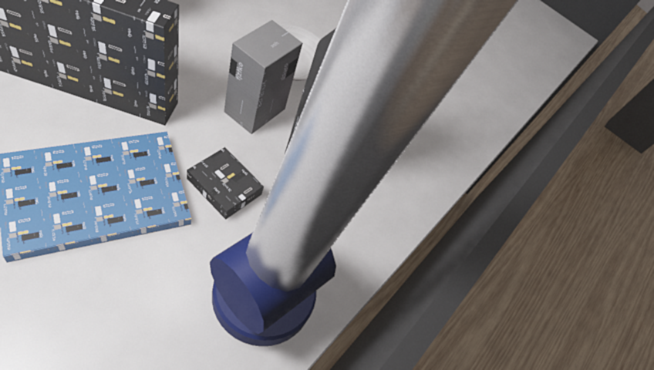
The distance from the camera to the box at 224,183 is 76.0 centimeters.
The distance of the book at 88,194 from the spot at pixel 301,77 is about 42.9 centimeters.
As the crow flies, the box at 224,183 to the spot at pixel 116,200 is 15.2 centimeters.
Looking through the camera, the book at 88,194 is about 70.4 centimeters away.
The spot at pixel 237,307 has a depth from the camera of 61.8 centimeters.
From the viewpoint of this photo, the spot at pixel 116,200 is 71.0 centimeters away.
The Euclidean distance from the spot at pixel 237,307 to the spot at pixel 399,18 measures 45.6 centimeters.
